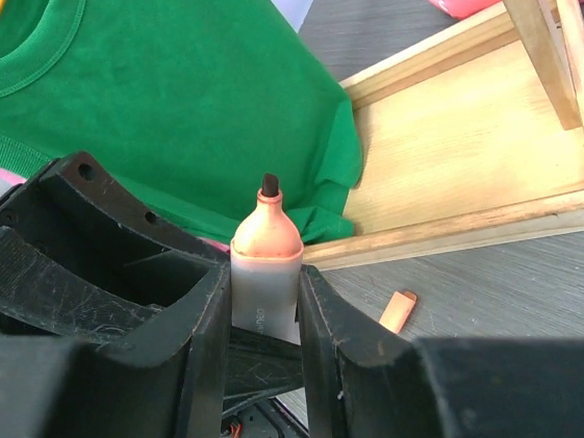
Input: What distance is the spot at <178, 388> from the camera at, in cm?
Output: That's 5.9cm.
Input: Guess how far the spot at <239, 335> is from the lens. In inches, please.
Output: 5.7in, roughly.
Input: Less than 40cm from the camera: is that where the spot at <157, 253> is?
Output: yes
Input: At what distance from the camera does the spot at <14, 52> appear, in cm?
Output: Roughly 27.5cm.
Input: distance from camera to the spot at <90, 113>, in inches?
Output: It's roughly 12.5in from the lens.
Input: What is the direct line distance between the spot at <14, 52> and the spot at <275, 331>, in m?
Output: Just about 0.276m.
